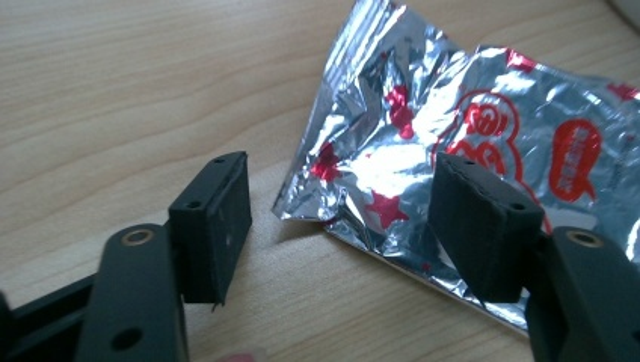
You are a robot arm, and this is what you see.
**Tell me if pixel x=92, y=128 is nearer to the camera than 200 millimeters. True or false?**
True

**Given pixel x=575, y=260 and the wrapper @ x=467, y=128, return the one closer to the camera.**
pixel x=575, y=260

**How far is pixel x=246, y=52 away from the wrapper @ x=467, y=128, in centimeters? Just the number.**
9.5

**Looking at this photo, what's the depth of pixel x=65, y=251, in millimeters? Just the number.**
99

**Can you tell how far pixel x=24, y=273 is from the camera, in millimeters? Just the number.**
95

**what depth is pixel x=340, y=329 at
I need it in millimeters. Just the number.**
99

